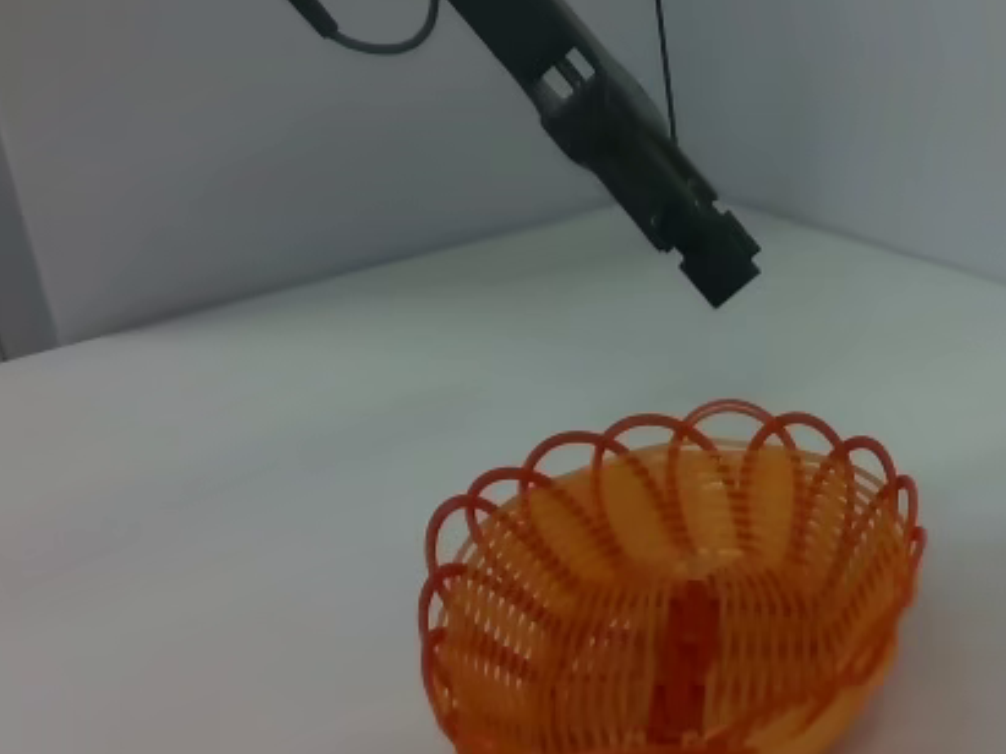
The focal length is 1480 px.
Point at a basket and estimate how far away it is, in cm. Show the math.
Pixel: (662, 625)
Endpoints: (425, 671), (914, 585)
Size in pixels = sqrt((914 - 425)^2 + (671 - 585)^2) = 497 px
True size: about 12.5 cm
Distance = focal length * true size / size in pixels = 1480 * 12.5 / 497 = 37.2 cm
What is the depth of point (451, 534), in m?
0.520
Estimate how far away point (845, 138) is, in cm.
78.6
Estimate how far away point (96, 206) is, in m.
0.795
